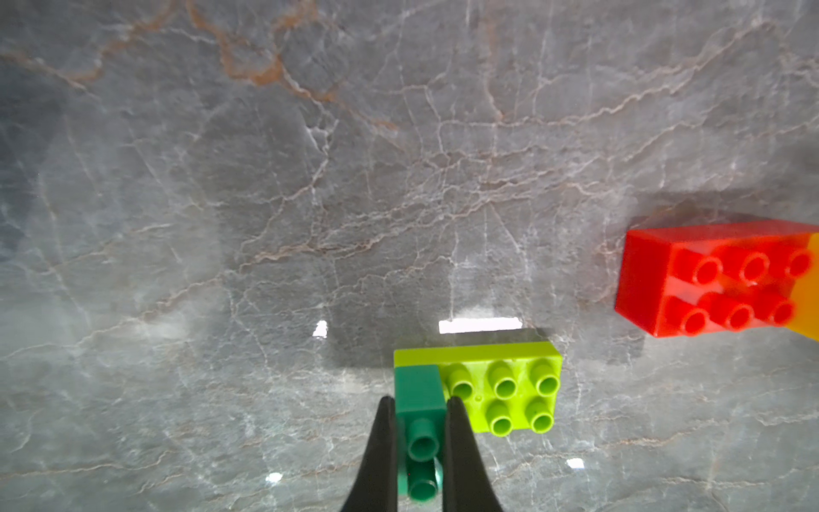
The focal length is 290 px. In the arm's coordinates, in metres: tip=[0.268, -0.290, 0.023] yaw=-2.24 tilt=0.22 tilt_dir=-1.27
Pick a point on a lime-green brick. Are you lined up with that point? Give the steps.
Lime-green brick: at (504, 379)
Spot straight below the gripper: (416, 415)
Error right in the picture ≈ 0.028 m
Error up in the picture ≈ 0.012 m
Picture right, in the arm's axes = (cos(yaw), sin(yaw)) = (cos(-2.24), sin(-2.24)) = (-0.620, -0.784)
Picture up, in the arm's axes = (-sin(yaw), cos(yaw)) = (0.784, -0.620)
Move = error right × picture right + error up × picture up = 0.028 × (-0.620, -0.784) + 0.012 × (0.784, -0.620) = (-0.008, -0.029) m
New position = tip + move = (0.268, -0.290) + (-0.008, -0.029) = (0.260, -0.319) m
Length of the move = √((-0.008)² + (-0.029)²) = 0.030 m
Lined up (within 0.02 m)? 0.030 ≥ 0.02, so no
